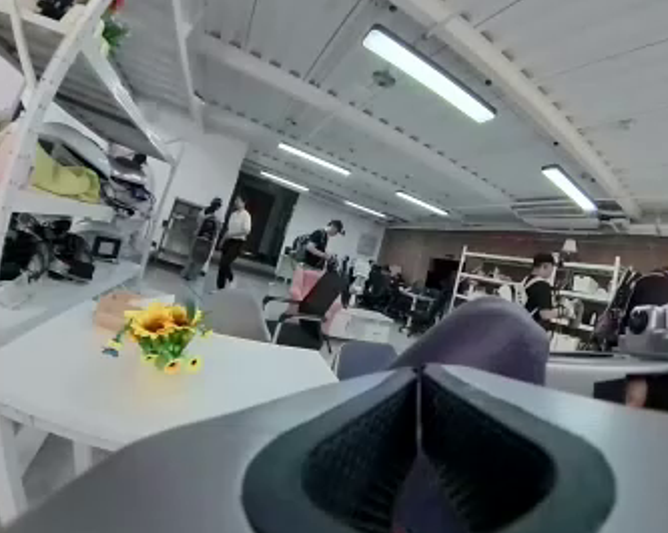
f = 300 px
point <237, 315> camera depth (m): 1.68
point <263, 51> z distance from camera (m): 2.75
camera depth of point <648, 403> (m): 0.10
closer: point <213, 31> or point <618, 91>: point <618, 91>
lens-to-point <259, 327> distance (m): 1.68
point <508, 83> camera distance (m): 1.70
